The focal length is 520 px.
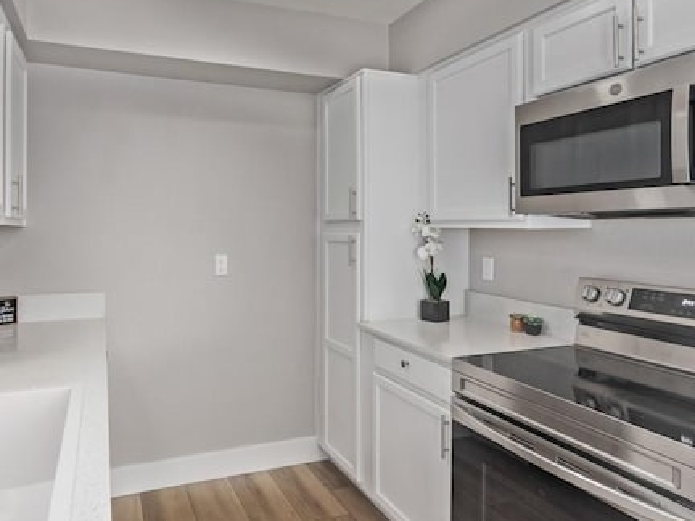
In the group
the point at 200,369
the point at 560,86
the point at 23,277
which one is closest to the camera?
the point at 560,86

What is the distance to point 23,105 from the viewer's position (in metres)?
2.06

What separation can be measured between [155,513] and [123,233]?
1351 millimetres

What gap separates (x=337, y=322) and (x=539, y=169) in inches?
50.8

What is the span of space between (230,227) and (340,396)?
1064 mm

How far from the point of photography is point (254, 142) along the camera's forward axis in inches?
110

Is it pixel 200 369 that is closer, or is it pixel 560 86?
pixel 560 86

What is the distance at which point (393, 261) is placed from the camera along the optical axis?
2.51 m

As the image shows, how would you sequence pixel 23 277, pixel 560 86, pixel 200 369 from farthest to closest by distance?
pixel 200 369, pixel 23 277, pixel 560 86

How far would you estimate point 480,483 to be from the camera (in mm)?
1745

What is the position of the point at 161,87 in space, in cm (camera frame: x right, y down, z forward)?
(-96, -90, 255)

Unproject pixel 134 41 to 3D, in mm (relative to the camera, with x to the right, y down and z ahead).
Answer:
(-954, -983, 2181)

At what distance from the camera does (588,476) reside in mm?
1391

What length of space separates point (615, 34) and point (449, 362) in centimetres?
115

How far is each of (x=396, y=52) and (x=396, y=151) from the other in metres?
0.67

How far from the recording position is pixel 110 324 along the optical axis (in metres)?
2.50

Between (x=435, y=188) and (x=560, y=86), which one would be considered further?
(x=435, y=188)

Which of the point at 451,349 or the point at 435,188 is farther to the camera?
the point at 435,188

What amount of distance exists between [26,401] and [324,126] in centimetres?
201

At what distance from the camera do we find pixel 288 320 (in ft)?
9.66

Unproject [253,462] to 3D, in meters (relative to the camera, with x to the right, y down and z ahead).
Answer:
(-0.53, 1.11, 2.83)

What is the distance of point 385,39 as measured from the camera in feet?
9.33

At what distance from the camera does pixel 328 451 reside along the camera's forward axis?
283 centimetres
